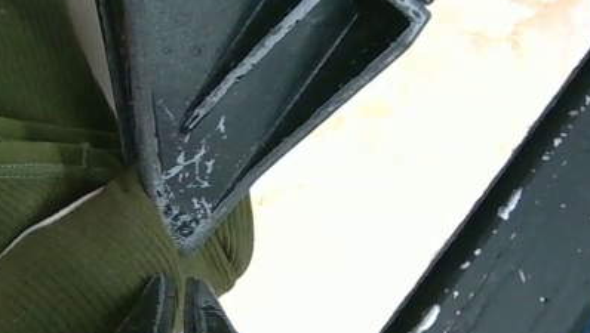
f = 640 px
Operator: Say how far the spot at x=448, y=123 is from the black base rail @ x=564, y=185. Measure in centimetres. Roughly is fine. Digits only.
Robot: 6
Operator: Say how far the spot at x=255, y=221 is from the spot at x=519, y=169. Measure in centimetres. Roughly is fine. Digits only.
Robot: 13
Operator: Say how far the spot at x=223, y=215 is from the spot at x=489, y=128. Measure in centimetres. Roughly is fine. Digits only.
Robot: 16
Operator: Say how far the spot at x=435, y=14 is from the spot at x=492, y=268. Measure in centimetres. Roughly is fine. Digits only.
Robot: 10
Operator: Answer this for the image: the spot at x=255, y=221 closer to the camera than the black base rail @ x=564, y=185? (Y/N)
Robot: Y.
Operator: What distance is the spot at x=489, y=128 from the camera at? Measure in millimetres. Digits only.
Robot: 276
